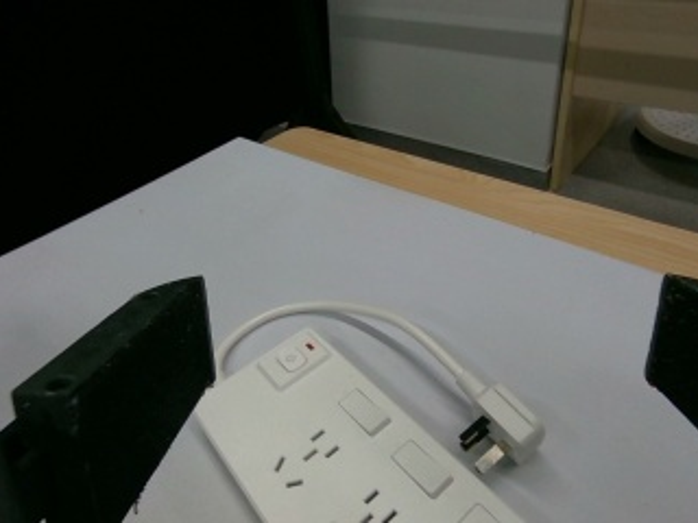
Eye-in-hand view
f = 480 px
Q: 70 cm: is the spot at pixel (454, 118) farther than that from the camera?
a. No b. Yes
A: b.
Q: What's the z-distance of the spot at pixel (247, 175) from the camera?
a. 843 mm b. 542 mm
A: b.
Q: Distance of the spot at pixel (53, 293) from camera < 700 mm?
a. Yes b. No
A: a.
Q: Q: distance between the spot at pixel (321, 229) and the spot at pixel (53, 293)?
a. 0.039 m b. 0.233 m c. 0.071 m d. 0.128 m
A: b.
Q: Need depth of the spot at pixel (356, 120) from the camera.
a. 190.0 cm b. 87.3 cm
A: a.
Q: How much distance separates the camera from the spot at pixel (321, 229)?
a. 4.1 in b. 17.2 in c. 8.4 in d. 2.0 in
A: b.
